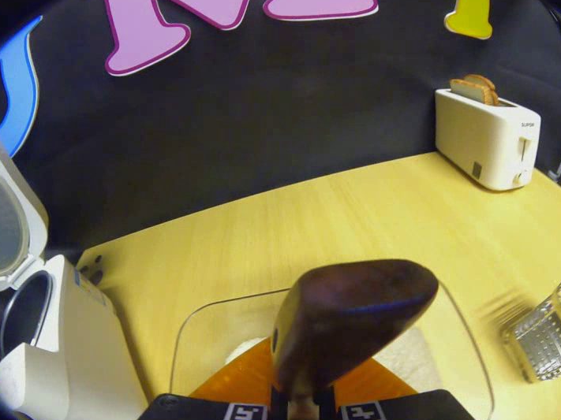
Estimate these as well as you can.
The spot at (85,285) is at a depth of 25.7 cm.
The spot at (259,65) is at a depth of 29.4 cm.
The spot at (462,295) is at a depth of 22.5 cm.
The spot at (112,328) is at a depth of 24.9 cm.
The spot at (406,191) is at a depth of 40.8 cm.
